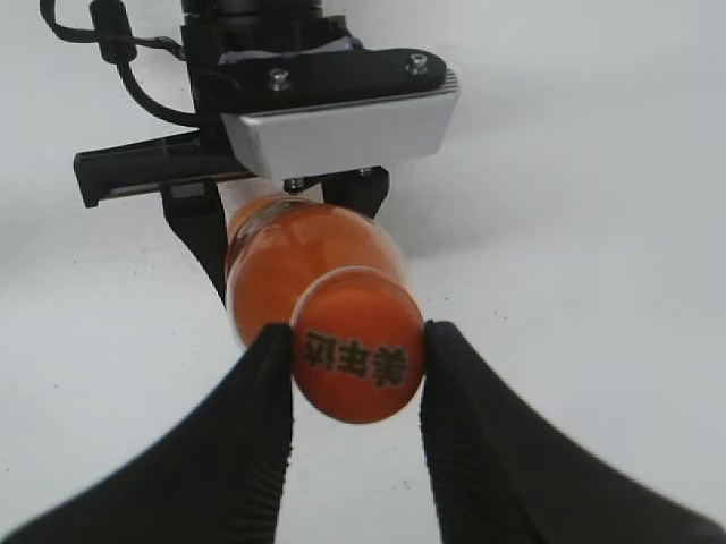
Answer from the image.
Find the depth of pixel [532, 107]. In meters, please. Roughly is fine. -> 0.37 meters.
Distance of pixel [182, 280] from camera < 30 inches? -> Yes.
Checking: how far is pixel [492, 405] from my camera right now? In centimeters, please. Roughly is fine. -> 9 centimeters.
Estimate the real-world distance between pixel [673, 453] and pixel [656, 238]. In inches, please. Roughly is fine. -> 7 inches.
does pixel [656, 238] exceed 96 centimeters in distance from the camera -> No.
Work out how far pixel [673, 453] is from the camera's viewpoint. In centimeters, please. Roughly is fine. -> 43 centimeters.
